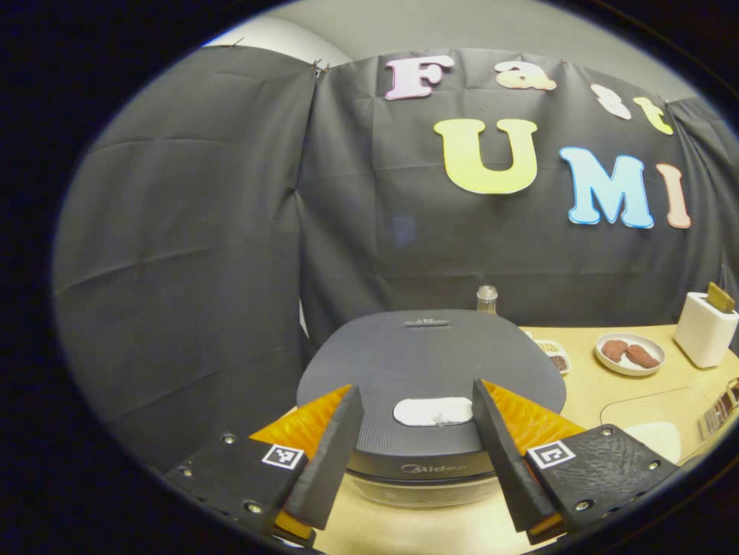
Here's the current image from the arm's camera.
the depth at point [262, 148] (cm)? 75 centimetres.
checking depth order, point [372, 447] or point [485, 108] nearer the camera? Point [372, 447].
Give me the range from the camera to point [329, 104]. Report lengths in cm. 82 centimetres.
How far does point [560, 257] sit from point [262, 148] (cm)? 113 centimetres.
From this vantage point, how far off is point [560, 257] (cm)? 60 centimetres.
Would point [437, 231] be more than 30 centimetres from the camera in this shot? Yes.
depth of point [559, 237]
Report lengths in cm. 59 centimetres.
